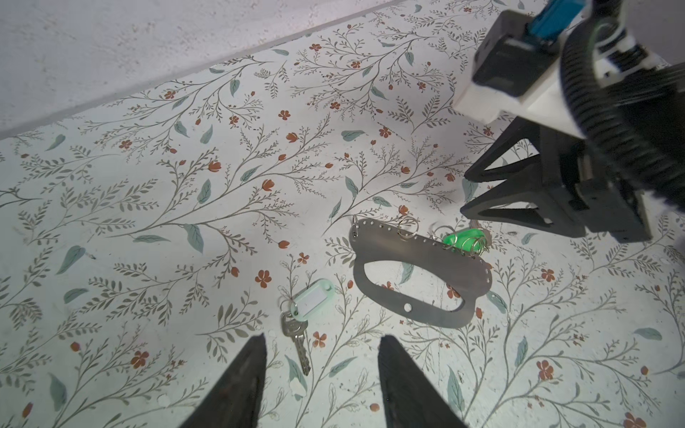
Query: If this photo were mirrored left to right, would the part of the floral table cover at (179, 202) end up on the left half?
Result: no
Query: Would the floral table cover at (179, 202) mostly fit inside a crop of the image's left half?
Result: yes
